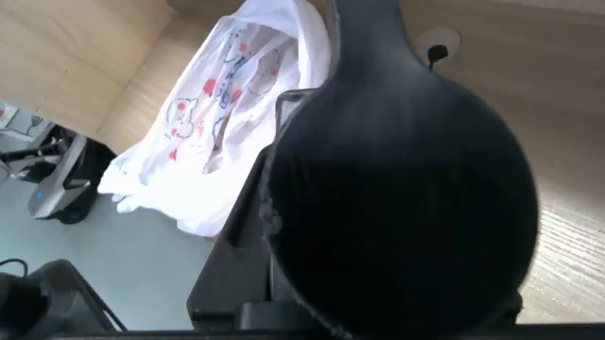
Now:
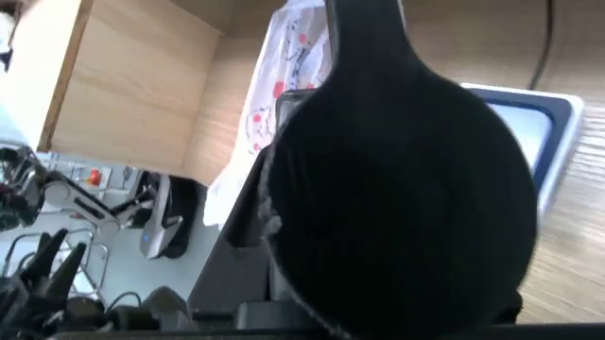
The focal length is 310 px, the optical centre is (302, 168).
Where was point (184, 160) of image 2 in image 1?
[103, 123]
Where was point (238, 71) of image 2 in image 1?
[181, 55]
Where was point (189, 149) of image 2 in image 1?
[110, 115]
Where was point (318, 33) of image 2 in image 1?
[259, 47]
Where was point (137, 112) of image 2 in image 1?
[61, 62]
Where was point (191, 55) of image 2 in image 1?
[138, 23]
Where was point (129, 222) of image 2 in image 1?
[23, 173]
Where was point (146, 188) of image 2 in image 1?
[55, 141]
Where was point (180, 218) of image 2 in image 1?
[87, 182]
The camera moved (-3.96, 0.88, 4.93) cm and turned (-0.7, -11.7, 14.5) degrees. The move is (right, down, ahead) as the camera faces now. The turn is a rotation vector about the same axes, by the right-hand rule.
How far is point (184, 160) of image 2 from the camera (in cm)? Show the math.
Match in image 1: (103, 123)
Lens distortion: small
Corrected for the turn = (103, 123) rotated by (0.7, 11.7, -14.5) degrees = (178, 163)
Disparity in x = 178 - 184 = -6 px, too small to triangulate
Estimated depth: about 69.9 cm
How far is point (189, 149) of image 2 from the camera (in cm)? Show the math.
Match in image 1: (110, 115)
Lens distortion: small
Corrected for the turn = (110, 115) rotated by (0.7, 11.7, -14.5) degrees = (181, 154)
Disparity in x = 181 - 189 = -8 px, too small to triangulate
Estimated depth: about 69.5 cm
